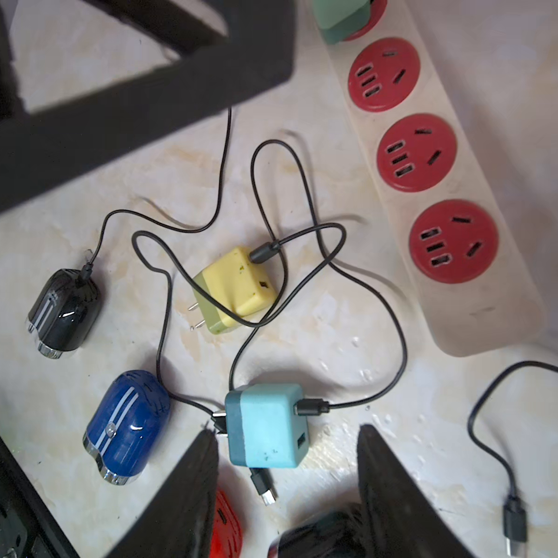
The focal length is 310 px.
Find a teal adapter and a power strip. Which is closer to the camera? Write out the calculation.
Teal adapter: at (265, 423), depth ≈ 18.6 cm
Power strip: at (479, 297), depth ≈ 14.2 cm
Depths: 14.2 < 18.6
Answer: power strip
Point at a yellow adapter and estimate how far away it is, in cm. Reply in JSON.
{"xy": [234, 280], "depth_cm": 20.2}
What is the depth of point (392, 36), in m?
0.165
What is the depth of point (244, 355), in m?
0.226
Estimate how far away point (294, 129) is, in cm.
22.1
